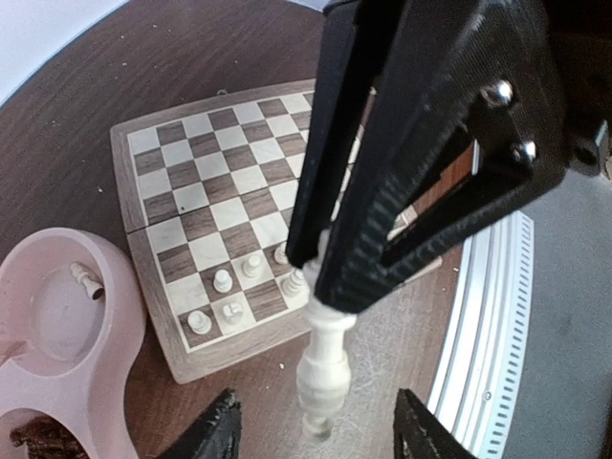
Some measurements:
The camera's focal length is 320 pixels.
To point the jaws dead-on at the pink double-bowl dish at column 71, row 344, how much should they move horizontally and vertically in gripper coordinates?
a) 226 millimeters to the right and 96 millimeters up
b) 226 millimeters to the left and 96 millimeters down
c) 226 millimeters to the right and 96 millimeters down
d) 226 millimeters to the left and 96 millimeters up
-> b) 226 millimeters to the left and 96 millimeters down
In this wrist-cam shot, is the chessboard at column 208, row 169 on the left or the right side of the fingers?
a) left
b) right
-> a) left
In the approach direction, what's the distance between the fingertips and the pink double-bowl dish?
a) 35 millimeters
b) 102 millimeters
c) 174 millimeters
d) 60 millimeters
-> b) 102 millimeters
